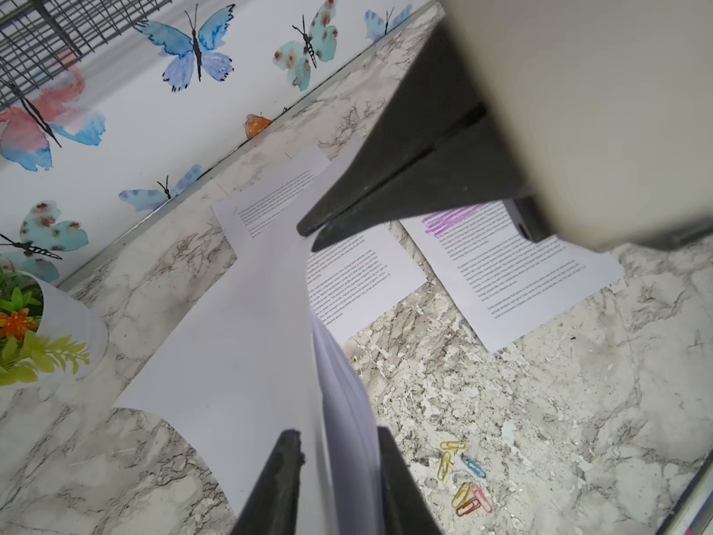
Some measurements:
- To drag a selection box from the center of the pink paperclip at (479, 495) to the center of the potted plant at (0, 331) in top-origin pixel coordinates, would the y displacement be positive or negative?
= negative
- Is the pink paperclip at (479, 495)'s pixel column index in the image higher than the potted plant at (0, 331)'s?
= yes
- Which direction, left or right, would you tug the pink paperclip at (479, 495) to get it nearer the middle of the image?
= left
